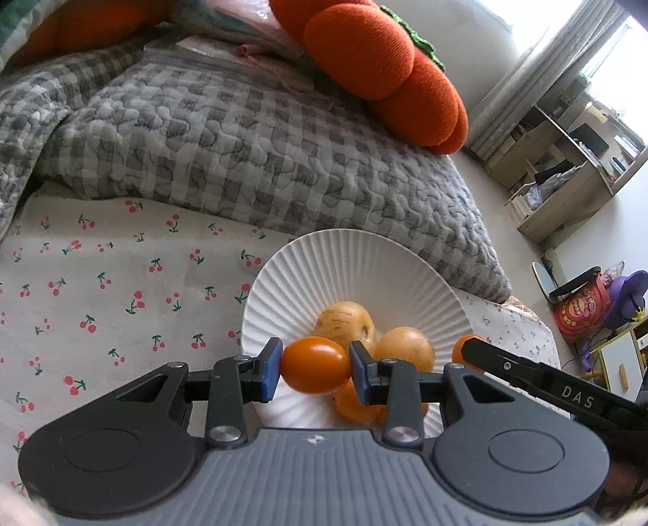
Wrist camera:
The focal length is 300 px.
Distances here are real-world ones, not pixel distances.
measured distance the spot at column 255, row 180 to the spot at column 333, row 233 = 81 millimetres
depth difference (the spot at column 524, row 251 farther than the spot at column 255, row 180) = 1258 millimetres
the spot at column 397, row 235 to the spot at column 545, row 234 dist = 2009 millimetres
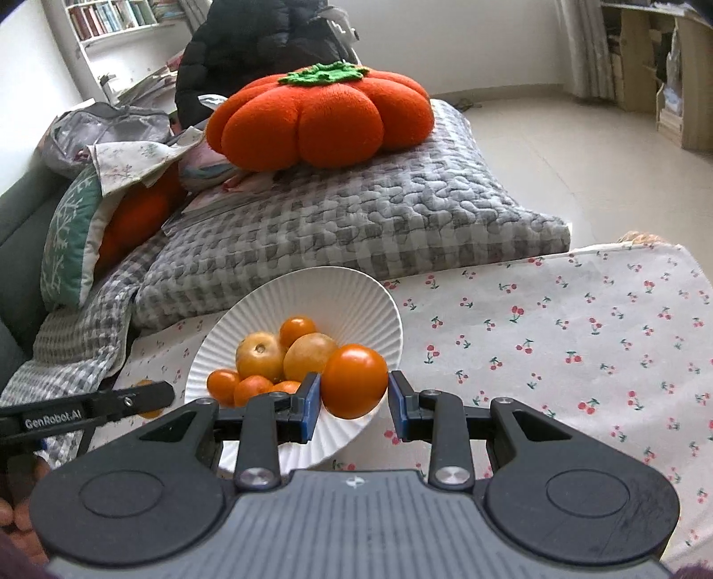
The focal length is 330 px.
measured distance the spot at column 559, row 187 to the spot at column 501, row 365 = 1032 millimetres
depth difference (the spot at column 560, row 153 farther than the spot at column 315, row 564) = 1068 millimetres
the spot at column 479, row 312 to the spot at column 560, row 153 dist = 1286 millimetres
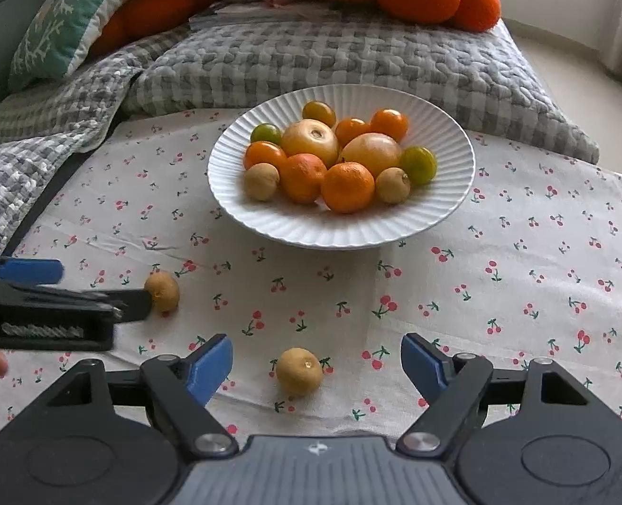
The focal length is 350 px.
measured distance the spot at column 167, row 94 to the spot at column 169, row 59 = 55 millimetres
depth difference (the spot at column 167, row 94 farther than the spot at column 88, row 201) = 67 millimetres
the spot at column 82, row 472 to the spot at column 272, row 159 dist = 249 millimetres
